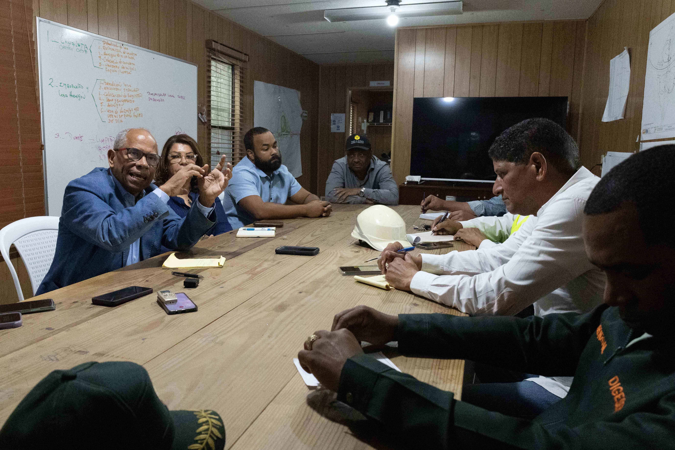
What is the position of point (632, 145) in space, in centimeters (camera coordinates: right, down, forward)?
(188, -51, 303)

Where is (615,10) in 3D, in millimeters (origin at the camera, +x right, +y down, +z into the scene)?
(2114, -1635, 3607)

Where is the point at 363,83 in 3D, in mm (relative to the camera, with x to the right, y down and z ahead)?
(386, -2092, 7023)

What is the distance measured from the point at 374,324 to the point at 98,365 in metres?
0.57

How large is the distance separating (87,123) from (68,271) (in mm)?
1935

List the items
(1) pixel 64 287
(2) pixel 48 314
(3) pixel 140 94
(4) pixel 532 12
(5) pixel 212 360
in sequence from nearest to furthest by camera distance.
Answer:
(5) pixel 212 360
(2) pixel 48 314
(1) pixel 64 287
(3) pixel 140 94
(4) pixel 532 12

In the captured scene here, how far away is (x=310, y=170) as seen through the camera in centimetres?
711

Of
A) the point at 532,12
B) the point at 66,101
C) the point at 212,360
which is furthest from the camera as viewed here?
the point at 532,12

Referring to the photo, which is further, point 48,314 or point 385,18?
point 385,18

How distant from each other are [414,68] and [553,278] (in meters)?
4.35

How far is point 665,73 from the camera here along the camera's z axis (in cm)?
243

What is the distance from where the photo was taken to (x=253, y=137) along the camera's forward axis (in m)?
3.37

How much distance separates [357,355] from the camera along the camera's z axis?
784 millimetres

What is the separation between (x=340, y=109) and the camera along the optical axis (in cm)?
715

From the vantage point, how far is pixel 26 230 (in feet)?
6.68

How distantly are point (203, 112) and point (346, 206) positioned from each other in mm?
1862

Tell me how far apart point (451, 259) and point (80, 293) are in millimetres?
1169

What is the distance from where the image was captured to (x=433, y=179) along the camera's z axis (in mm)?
5191

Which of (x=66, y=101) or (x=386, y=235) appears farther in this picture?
(x=66, y=101)

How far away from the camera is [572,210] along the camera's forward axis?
1.25 m

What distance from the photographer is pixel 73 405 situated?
0.46 metres

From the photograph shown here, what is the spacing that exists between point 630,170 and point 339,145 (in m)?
6.71
